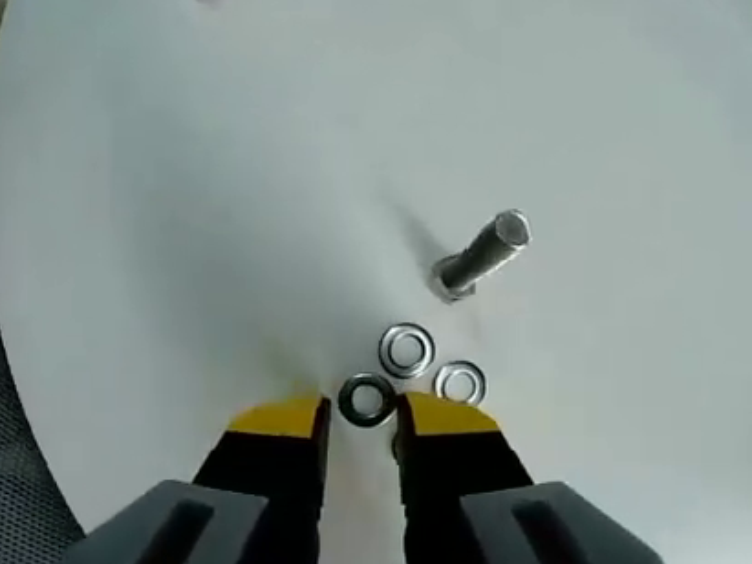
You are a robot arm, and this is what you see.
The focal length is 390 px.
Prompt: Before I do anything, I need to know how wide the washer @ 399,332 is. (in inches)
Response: 0.8 inches.

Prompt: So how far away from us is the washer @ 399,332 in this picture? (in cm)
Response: 13.0 centimetres.

